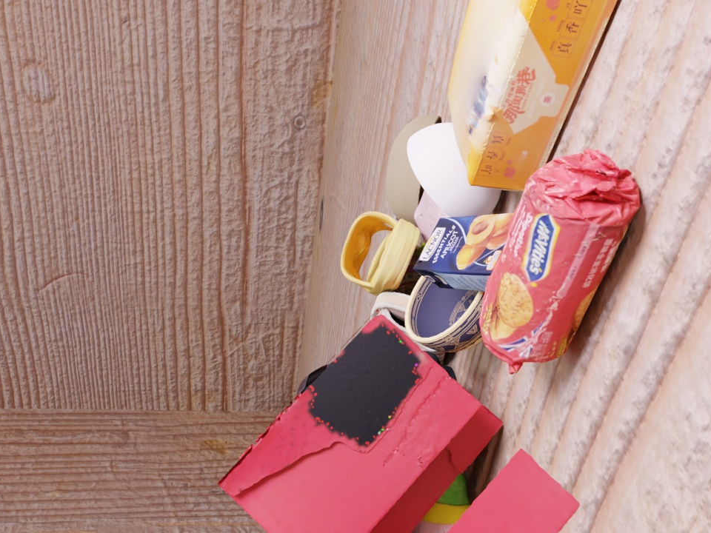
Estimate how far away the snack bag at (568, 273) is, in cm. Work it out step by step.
Edge pixels: (603, 153), (499, 358)
Actual span across the line of sight ≈ 16.6 cm
Span in pixels = √((603 − 499)² + (358 − 153)²) = 230 px
Focal length ≈ 680 px
Distance = focal length × actual span / span in pixels = 680 × 16.6 / 230 = 49.1 cm
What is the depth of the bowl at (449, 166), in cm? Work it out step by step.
Edge pixels: (419, 130), (482, 214)
Actual span across the line of sight ≈ 10.6 cm
Span in pixels = √((482 − 419)² + (214 − 130)²) = 105 px
Distance = focal length × actual span / span in pixels = 680 × 10.6 / 105 = 68.6 cm
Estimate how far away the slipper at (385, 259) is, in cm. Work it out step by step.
Edge pixels: (403, 219), (371, 294)
Actual span across the line of sight ≈ 10.3 cm
Span in pixels = √((403 − 371)² + (294 − 219)²) = 82 px
Distance = focal length × actual span / span in pixels = 680 × 10.3 / 82 = 85.4 cm
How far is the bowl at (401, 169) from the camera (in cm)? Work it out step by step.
Edge pixels: (423, 115), (397, 218)
Actual span across the line of sight ≈ 14.0 cm
Span in pixels = √((423 − 397)² + (218 − 115)²) = 106 px
Distance = focal length × actual span / span in pixels = 680 × 14.0 / 106 = 89.8 cm
